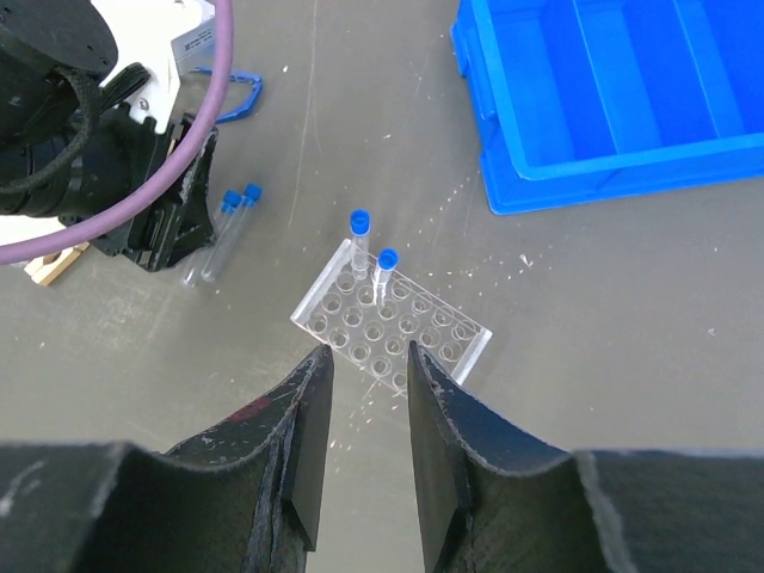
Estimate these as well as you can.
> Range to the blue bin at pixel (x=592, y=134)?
380 mm
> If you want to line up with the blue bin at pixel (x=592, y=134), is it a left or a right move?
Right
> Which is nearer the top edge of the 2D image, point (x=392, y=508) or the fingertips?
The fingertips
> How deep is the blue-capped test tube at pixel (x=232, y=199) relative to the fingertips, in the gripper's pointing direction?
226 mm
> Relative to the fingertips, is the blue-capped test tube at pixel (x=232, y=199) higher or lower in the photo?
Higher
